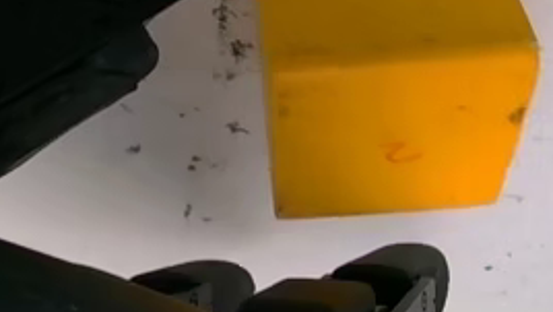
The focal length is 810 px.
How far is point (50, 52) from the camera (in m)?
0.083
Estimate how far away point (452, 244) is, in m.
0.274
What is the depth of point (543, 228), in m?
0.267
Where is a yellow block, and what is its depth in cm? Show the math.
Location: (399, 65)
Endpoints: (262, 72), (538, 52)
Span in pixels = sqrt((538 - 262)**2 + (72 - 52)**2) = 277 px
Real span ~ 5.0 cm
Distance from the camera = focal length * real span / span in pixels = 810 * 5.0 / 277 = 14.6 cm
